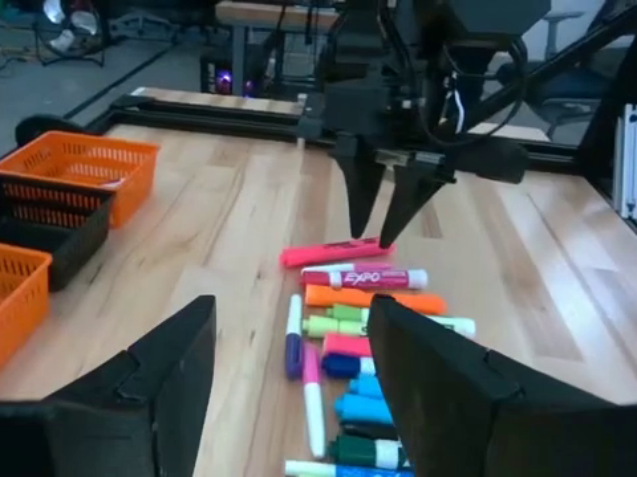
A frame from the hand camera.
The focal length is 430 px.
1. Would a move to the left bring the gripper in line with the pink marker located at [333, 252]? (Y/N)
N
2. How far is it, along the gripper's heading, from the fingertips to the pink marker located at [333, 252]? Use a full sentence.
To be level with the pink marker located at [333, 252], the gripper must still advance 0.308 metres.
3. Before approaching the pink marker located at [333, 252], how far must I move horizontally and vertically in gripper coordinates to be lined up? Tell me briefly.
Move 0.066 metres to the right and 0.102 metres down.
